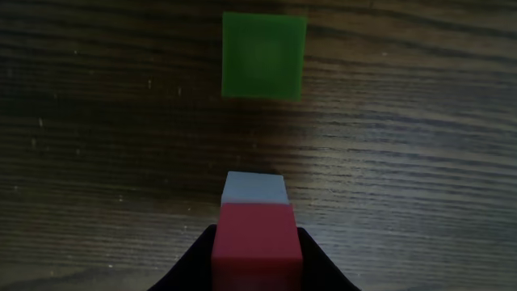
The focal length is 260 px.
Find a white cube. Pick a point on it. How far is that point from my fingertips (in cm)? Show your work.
Where the fingertips would meet: pixel (253, 243), depth ≈ 9.6 cm
White cube: pixel (254, 187), depth ≈ 10.7 cm
Ahead = object depth - fingertip depth = 10.7 - 9.6 = 1.1 cm
Right of the fingertips ≈ 0.1 cm
Down from the fingertips ≈ -1.9 cm
Distance = sqrt(ahead^2 + right^2 + down^2) = sqrt(1.1^2 + 0.1^2 + (-1.9)^2) = 2.2 cm
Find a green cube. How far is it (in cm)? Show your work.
Position in the image: (264, 55)
Edges: (222, 54), (303, 58)
Span in pixels = sqrt((303 - 222)^2 + (58 - 54)^2) = 81 px
Real span ≈ 2.5 cm
Distance from the camera = focal length * real span / span in pixels = 260 * 2.5 / 81 = 8.0 cm
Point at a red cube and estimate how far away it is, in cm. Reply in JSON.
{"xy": [258, 234], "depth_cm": 7.9}
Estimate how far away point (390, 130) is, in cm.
11.6
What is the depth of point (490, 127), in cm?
11.6
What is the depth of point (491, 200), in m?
0.126
